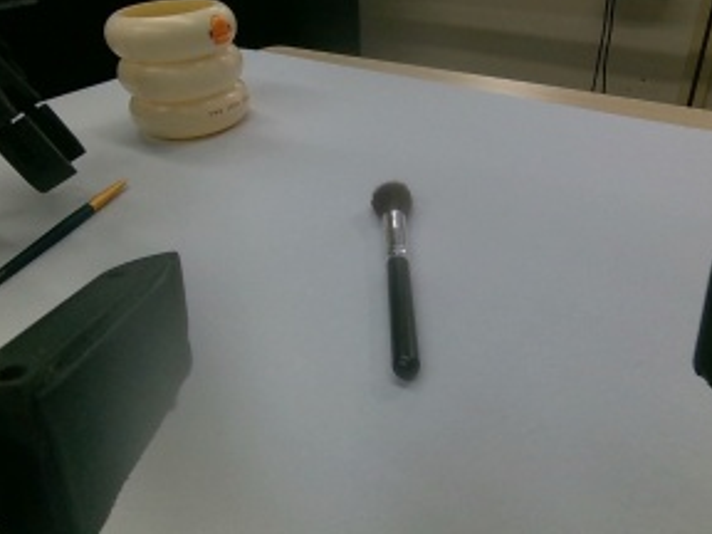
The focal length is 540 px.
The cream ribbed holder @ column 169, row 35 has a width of 10.0 centimetres.
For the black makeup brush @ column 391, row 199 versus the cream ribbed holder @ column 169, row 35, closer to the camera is the black makeup brush.
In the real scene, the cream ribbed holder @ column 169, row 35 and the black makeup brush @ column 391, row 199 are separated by 22.5 centimetres, point to point.
